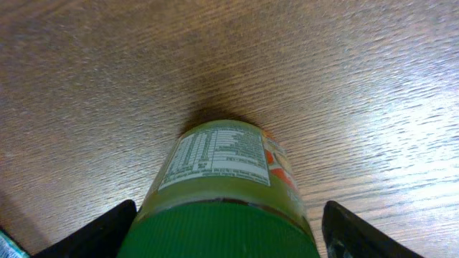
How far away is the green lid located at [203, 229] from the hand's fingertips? about 37 millimetres
